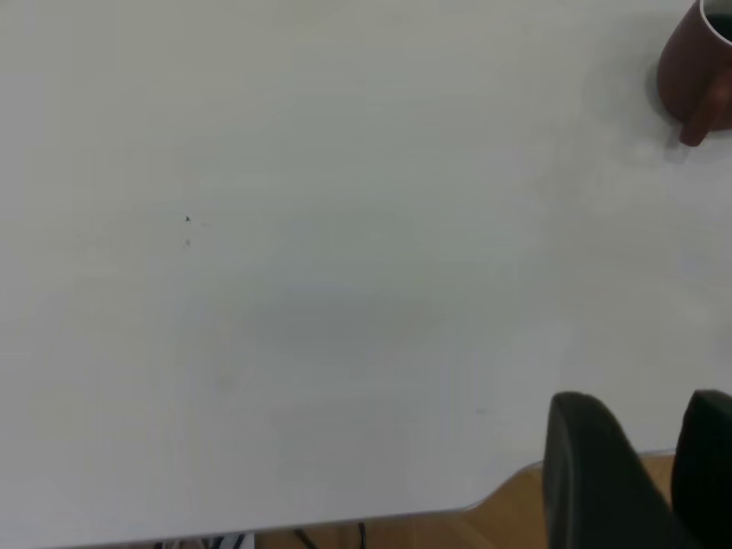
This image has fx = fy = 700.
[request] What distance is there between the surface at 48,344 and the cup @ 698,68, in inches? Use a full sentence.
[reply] A straight line from the surface at 48,344 to the cup @ 698,68 would be 20.4 in long.
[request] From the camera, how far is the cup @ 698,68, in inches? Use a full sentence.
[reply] The distance from the camera to the cup @ 698,68 comes out to 21.0 in.
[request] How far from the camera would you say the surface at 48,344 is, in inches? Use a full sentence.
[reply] Along the camera's viewing axis, the surface at 48,344 is 19.5 in out.
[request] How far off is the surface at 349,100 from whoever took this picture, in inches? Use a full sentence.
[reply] The surface at 349,100 sits 23.3 in from the camera.
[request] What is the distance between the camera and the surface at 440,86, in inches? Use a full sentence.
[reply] The depth of the surface at 440,86 is 23.5 in.
